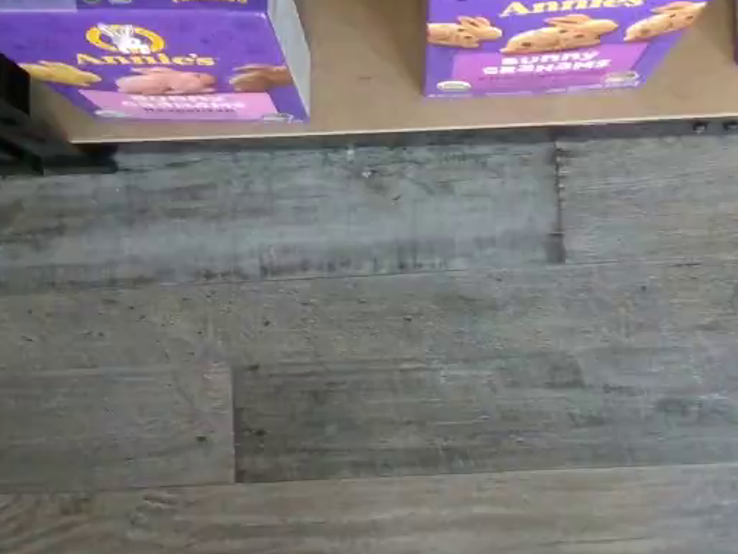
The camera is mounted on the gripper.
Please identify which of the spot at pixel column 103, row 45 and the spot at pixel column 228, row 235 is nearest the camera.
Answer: spot at pixel column 103, row 45
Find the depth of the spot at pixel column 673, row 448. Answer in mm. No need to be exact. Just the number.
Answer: 600
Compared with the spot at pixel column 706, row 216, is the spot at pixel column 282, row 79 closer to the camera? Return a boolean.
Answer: true
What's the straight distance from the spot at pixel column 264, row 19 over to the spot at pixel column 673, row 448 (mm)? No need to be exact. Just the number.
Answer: 408
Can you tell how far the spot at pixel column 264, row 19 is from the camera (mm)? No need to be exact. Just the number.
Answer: 375
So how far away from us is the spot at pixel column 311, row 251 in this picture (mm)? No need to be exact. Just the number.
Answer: 630
